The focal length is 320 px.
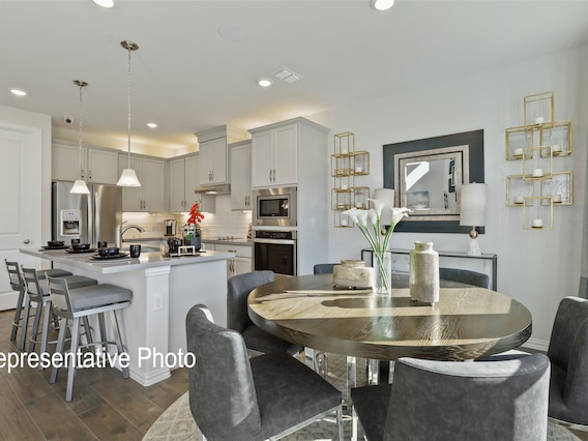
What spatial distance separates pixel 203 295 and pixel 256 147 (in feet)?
7.39

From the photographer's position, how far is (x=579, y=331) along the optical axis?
125cm

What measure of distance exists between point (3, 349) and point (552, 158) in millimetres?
5176

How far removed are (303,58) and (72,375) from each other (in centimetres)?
305

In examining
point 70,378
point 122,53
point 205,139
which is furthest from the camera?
point 205,139

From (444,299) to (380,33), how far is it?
2078 millimetres

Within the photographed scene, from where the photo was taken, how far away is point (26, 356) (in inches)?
111

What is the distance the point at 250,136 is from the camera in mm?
5445

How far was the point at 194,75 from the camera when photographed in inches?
130

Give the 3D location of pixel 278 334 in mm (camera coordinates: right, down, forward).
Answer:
(-58, 446, 1264)

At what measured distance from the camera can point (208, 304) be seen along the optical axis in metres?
2.83

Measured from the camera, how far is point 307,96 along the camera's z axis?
384 centimetres

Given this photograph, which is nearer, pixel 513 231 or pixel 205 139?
pixel 513 231

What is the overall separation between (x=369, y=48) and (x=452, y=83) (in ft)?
3.87

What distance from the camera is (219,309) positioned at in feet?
9.51

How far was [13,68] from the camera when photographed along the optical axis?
318 cm

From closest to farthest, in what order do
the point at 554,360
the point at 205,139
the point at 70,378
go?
the point at 554,360, the point at 70,378, the point at 205,139

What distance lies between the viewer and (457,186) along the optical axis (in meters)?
3.29

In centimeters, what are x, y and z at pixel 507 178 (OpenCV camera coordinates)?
(199, -39, 298)

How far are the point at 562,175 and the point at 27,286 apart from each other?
4.69 meters

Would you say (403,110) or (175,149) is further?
(175,149)

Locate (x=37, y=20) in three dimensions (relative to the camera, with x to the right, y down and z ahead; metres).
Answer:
(-1.89, -1.48, 2.41)
